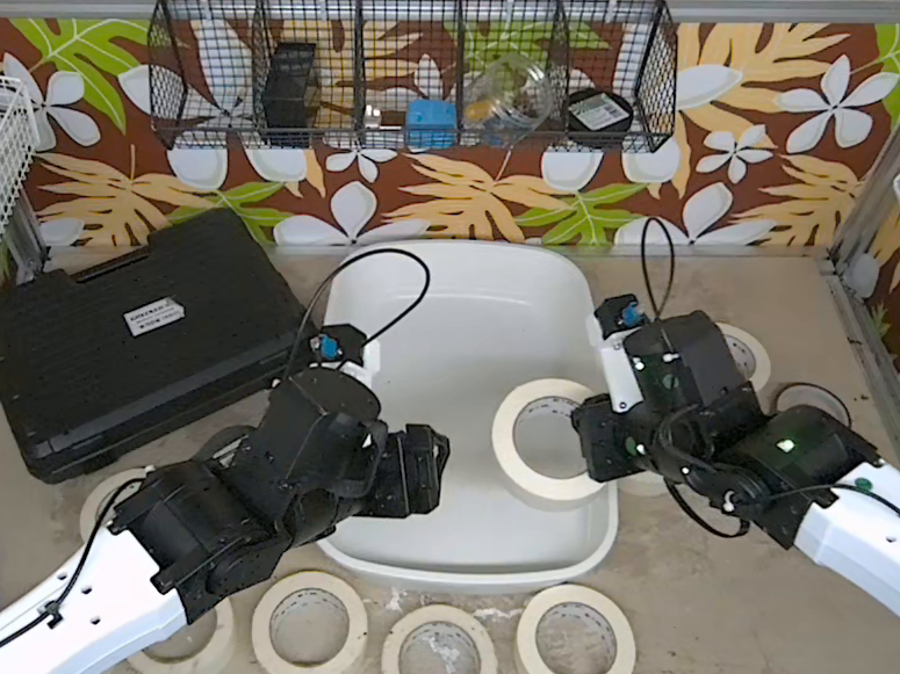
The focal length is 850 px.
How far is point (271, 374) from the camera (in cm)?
104.2
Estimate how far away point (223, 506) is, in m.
0.52
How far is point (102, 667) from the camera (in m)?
0.46
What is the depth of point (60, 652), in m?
0.45
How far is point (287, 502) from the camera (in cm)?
52.5
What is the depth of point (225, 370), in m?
1.02
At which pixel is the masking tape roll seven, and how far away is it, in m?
(338, 665), 0.831 m
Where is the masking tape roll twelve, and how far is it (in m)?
(576, 644), 0.880 m
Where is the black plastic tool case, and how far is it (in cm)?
(121, 352), 103.1 cm
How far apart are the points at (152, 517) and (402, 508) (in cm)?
19.9
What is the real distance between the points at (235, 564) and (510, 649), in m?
0.47
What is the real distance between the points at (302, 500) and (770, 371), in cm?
74.7
